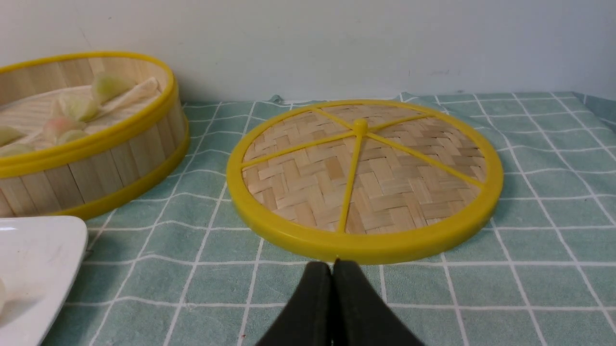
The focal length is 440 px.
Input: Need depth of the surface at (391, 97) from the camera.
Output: About 0.570 m from the camera.
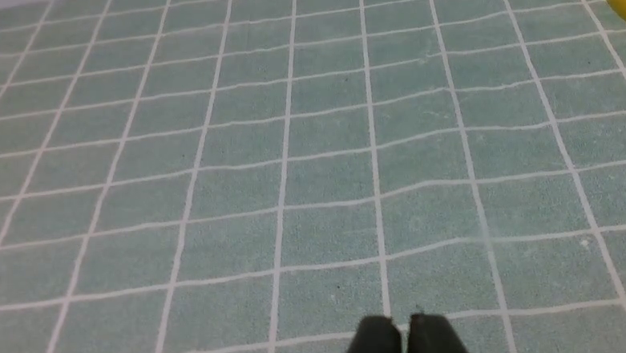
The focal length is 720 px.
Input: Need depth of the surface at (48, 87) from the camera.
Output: About 0.489 m from the camera.
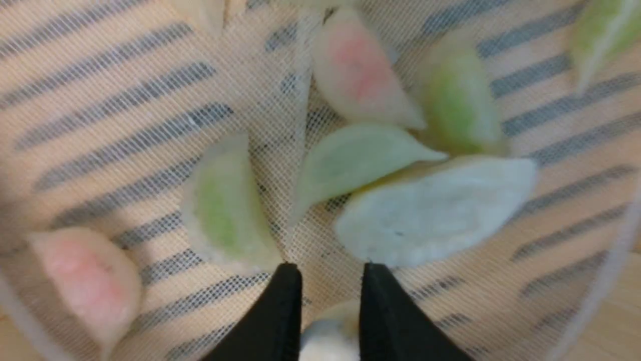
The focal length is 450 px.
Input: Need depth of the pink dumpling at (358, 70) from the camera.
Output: About 0.136 m from the camera.
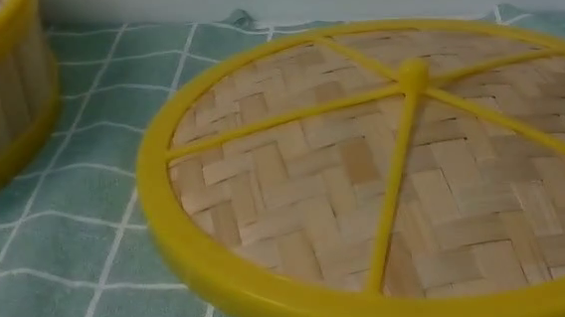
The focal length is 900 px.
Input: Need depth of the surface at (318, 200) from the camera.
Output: About 0.369 m from the camera.
